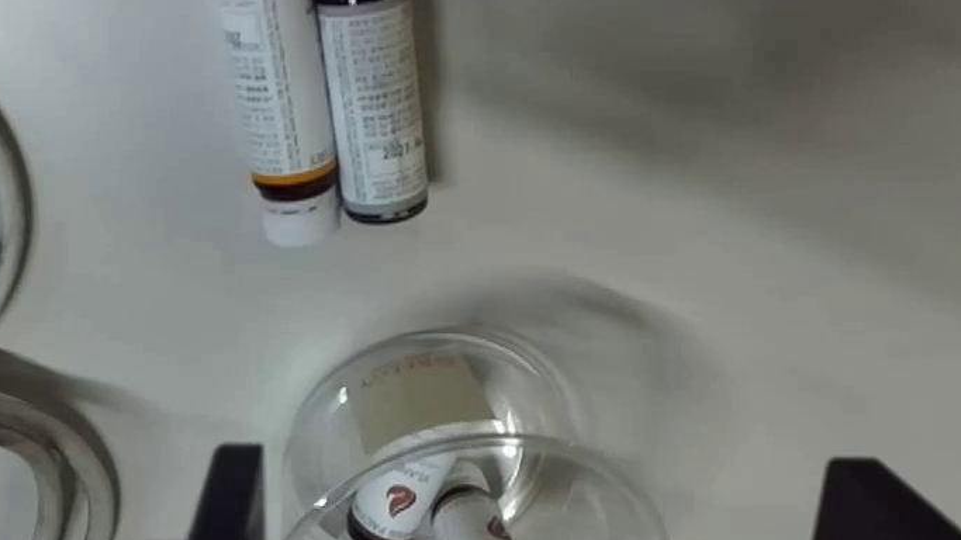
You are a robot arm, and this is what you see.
camera-to-grey-edged label at (x=370, y=92) distance: 264 mm
width of the grey-edged label at (x=370, y=92): 24 mm
approx. length of the grey-edged label at (x=370, y=92): 54 mm
